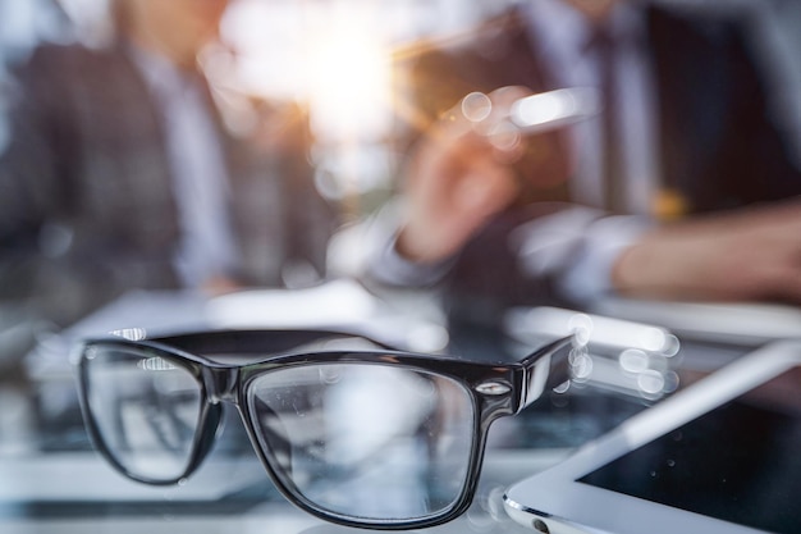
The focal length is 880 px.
Estimate the camera's range to the black eyeglasses. [centimeters] Answer: 26.6 cm
How long is the black eyeglasses in reality in centimeters? Answer: 14.0 cm
